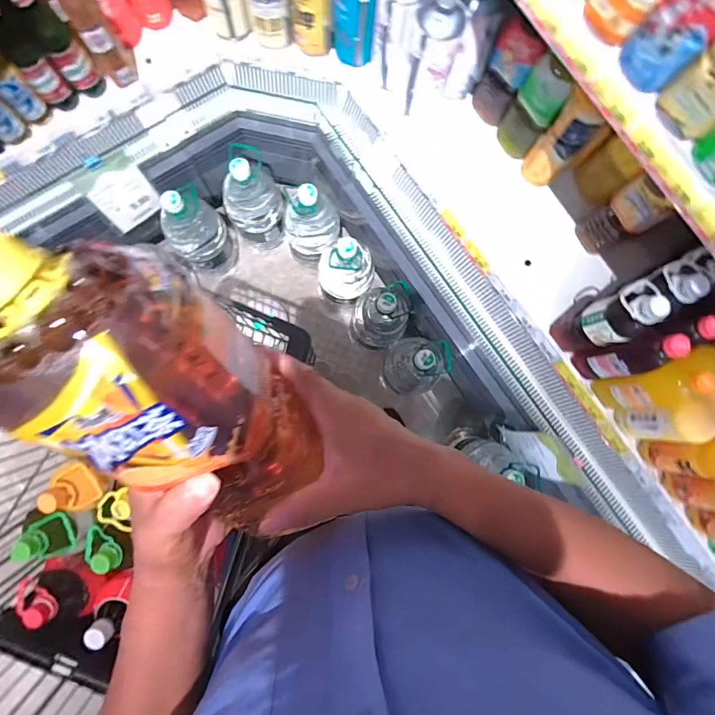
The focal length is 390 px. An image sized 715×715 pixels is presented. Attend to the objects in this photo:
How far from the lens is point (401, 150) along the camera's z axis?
100.8 centimetres

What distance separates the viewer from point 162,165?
0.991 m

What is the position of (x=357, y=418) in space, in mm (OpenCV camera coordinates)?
(0, 45, 288)

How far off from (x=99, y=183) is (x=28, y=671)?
95.7 cm

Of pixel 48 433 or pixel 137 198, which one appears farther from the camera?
pixel 137 198

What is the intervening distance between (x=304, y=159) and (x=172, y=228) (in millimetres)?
456

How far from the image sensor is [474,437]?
1.264 m

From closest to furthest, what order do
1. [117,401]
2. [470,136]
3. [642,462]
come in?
1. [117,401]
2. [642,462]
3. [470,136]

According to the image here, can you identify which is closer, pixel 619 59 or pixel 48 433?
pixel 48 433

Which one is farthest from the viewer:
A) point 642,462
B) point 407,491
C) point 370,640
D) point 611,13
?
point 642,462

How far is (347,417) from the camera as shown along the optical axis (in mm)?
288

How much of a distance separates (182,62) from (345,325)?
809 millimetres

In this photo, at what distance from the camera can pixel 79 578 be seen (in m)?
0.610

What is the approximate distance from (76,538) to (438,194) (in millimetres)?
1047

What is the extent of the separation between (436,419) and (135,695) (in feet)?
3.568

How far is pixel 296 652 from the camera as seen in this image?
230mm

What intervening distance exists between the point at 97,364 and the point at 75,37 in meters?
1.055

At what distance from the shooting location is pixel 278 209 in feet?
3.767

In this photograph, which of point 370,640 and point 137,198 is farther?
point 137,198

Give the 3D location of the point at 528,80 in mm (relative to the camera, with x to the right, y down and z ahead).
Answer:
(369, -596, 837)

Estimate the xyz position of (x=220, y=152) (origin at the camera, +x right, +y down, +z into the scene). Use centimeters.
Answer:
(-37.6, -56.5, 106.8)

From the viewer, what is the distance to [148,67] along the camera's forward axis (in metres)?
0.944

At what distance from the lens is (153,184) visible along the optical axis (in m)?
0.995
